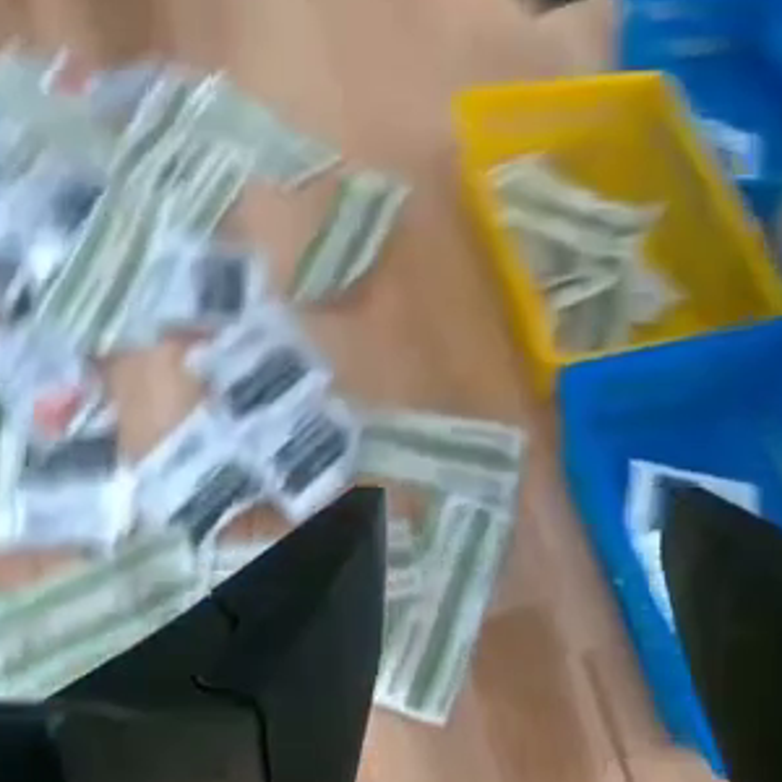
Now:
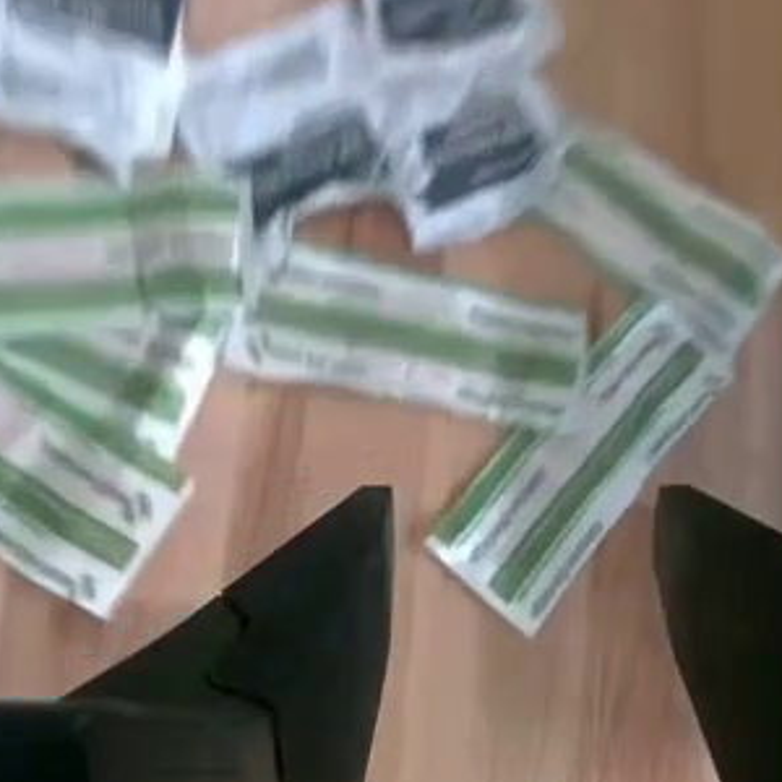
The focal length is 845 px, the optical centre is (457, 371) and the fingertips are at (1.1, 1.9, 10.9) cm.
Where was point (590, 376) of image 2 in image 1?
[425, 553]
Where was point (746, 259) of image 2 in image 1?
[495, 445]
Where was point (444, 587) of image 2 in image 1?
[380, 718]
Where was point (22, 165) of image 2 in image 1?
[53, 567]
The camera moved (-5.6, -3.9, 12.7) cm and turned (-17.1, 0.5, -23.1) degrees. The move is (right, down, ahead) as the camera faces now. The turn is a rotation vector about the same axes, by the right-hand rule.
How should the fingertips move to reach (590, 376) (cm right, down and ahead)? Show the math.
Same point in image 1: (425, 553)
Lens distortion: small
With the camera's turn undone = (425, 553) rotated by (17.1, -0.5, 23.1) degrees = (401, 276)
Disparity in x = 401 - 590 = -189 px
Pixels from centre = 401 - 457 = -56 px
Depth = (focal length · move right - pixels from centre · move ahead) / disparity = (845 · (-5.6) - (-56) · 12.7) / (-189) = (-4732 - (-711.2)) / (-189) = -4020.8 / (-189) = 21.3 cm
Right of the camera = (x - centre x) · depth / focal length = (590 - 457) · 21.3 / 845 = 3.4 cm
Down from the camera = (y - centre y) · depth / focal length = (376 - 371) · 21.3 / 845 = 0.1 cm
From the fingertips = (right, down, depth) - fingertips = (3.4, 0.1, 21.3) - (1.1, 1.9, 10.9) = (2.3, -1.8, 10.4) cm
Between the fingers? no
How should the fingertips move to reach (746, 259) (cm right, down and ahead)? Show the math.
Same point in image 1: (495, 445)
Lens distortion: small
With the camera's turn undone = (495, 445) rotated by (17.1, -0.5, 23.1) degrees = (507, 205)
Disparity in x = 507 - 746 = -239 px
Pixels from centre = 507 - 457 = 50 px
Depth = (focal length · move right - pixels from centre · move ahead) / disparity = (845 · (-5.6) - 50 · 12.7) / (-239) = (-4732 - 635) / (-239) = -5367 / (-239) = 22.5 cm
Right of the camera = (x - centre x) · depth / focal length = (746 - 457) · 22.5 / 845 = 7.7 cm
Down from the camera = (y - centre y) · depth / focal length = (259 - 371) · 22.5 / 845 = -3.0 cm
From the fingertips = (right, down, depth) - fingertips = (7.7, -3.0, 22.5) - (1.1, 1.9, 10.9) = (6.6, -4.9, 11.6) cm
Between the fingers? no
